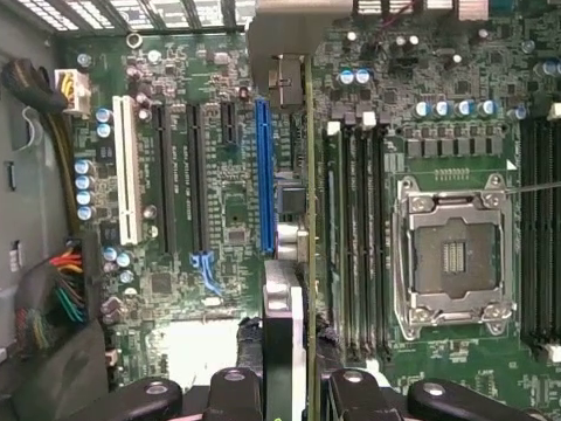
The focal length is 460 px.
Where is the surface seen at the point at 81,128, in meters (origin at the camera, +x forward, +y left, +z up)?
(0.270, 0.120, 0.050)

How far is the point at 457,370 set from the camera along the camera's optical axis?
300 mm

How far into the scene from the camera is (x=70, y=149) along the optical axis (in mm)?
269

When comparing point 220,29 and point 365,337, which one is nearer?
point 220,29

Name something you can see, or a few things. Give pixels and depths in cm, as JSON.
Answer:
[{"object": "gpu", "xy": [284, 345], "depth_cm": 13.4}]

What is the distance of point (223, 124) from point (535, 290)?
223 mm

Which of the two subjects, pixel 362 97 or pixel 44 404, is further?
pixel 362 97

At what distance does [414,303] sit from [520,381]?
0.300ft

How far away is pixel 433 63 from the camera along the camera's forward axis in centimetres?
28.2

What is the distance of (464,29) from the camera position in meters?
0.276

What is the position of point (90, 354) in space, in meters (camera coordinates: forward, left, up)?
(0.239, 0.100, -0.076)

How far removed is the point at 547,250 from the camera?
0.294 m

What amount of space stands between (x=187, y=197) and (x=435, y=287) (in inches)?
6.44

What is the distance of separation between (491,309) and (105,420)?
0.265 m

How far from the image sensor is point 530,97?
288 mm

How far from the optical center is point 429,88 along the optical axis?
28.3 cm

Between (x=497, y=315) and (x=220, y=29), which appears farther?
(x=497, y=315)

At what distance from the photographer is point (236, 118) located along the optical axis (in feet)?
0.896
